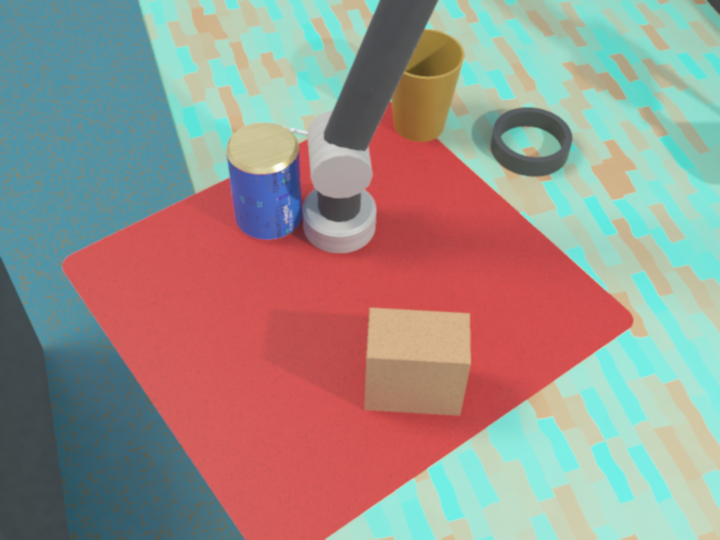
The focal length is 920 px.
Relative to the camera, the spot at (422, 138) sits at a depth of 109.1cm.
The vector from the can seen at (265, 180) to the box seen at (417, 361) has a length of 25.3cm.
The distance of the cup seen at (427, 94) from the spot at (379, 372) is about 35.9cm.
